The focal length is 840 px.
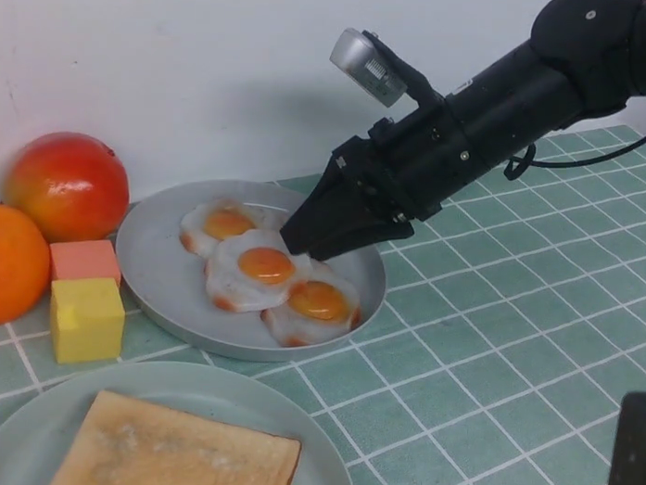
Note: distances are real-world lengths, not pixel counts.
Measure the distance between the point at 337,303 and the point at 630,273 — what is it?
0.29 meters

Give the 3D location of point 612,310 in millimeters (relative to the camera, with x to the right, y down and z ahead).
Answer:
(229, 54, 659)

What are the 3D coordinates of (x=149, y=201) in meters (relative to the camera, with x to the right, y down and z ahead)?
(-0.125, -0.030, 0.611)

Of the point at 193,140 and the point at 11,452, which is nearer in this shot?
the point at 11,452

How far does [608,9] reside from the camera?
48.7 centimetres

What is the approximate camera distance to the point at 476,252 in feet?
2.25

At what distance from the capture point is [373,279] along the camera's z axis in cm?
60.6

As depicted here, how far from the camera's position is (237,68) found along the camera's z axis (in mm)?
626

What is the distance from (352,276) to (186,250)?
12.0 cm

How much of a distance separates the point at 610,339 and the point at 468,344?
0.400 ft

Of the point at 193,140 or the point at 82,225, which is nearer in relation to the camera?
the point at 82,225

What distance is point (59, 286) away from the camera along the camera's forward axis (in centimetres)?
49.5

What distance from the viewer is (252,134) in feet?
2.20

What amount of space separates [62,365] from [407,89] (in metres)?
0.28

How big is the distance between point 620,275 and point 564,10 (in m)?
0.29

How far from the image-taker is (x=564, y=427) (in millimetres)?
538

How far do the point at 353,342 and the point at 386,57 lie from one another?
0.623 ft

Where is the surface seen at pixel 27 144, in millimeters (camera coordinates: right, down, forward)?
(-196, -65, 565)

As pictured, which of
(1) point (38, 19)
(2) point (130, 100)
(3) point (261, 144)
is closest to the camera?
(1) point (38, 19)

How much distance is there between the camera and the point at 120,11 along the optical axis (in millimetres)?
549

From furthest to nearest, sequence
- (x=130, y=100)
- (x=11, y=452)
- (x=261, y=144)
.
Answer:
1. (x=261, y=144)
2. (x=130, y=100)
3. (x=11, y=452)

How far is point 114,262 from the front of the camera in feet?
1.72

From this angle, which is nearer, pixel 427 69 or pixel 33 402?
pixel 33 402
